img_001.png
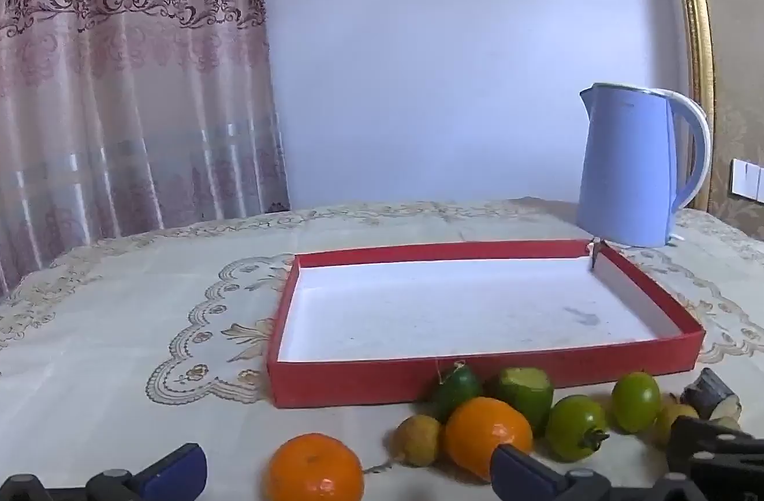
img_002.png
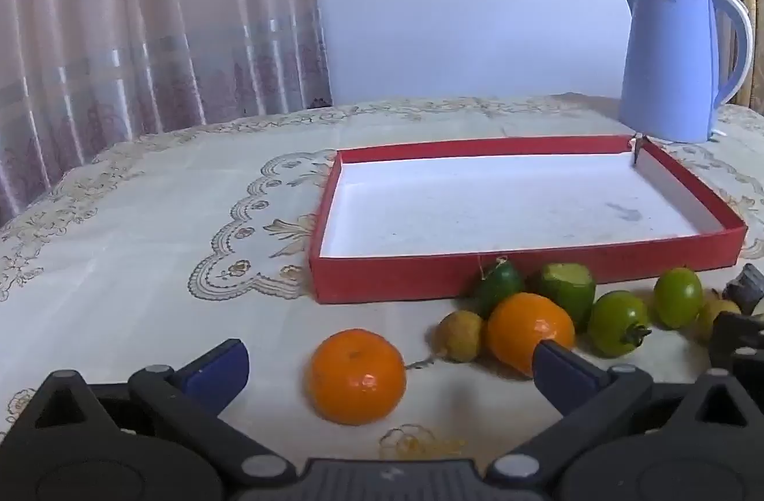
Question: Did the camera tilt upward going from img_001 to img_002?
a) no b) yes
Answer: a

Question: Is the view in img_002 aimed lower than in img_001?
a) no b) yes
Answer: b

